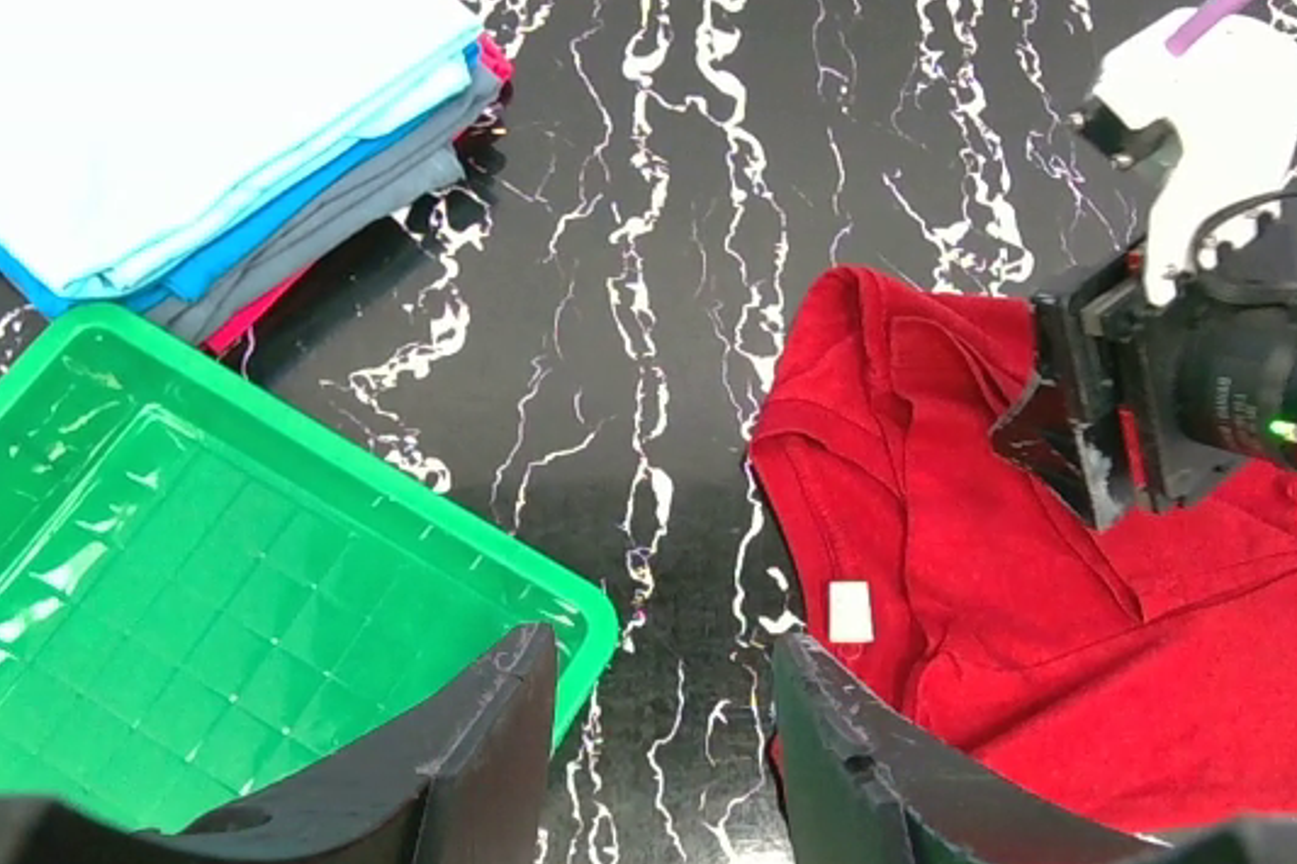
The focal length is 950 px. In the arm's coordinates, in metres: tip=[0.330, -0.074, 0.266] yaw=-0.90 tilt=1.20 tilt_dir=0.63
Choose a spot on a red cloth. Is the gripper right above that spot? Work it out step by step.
Red cloth: at (1210, 663)
Spot straight below the gripper: (594, 789)
Gap right in the image: about 0.272 m
Gap up in the image: about 0.058 m
Image right, in the arm's axes = (cos(yaw), sin(yaw)) = (cos(-0.90), sin(-0.90)) = (0.622, -0.783)
Image up, in the arm's axes = (-sin(yaw), cos(yaw)) = (0.783, 0.622)
Move = gap right * image right + gap up * image up = 0.272 * (0.622, -0.783) + 0.058 * (0.783, 0.622) = (0.215, -0.177) m
Goal = tip + move = (0.330, -0.074) + (0.215, -0.177) = (0.545, -0.251) m
Distance to move = sqrt(0.215^2 + (-0.177)^2) = 0.278 m
Lined up (within 0.02 m)? 0.278 >= 0.02, so no
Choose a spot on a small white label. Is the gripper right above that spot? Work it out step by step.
Small white label: at (848, 592)
Spot straight below the gripper: (594, 789)
Gap right in the image: about 0.106 m
Gap up in the image: about 0.083 m
Image right, in the arm's axes = (cos(yaw), sin(yaw)) = (cos(-0.90), sin(-0.90)) = (0.622, -0.783)
Image up, in the arm's axes = (-sin(yaw), cos(yaw)) = (0.783, 0.622)
Move = gap right * image right + gap up * image up = 0.106 * (0.622, -0.783) + 0.083 * (0.783, 0.622) = (0.131, -0.031) m
Goal = tip + move = (0.330, -0.074) + (0.131, -0.031) = (0.461, -0.105) m
Distance to move = sqrt(0.131^2 + (-0.031)^2) = 0.135 m
Lined up (within 0.02 m)? 0.135 >= 0.02, so no
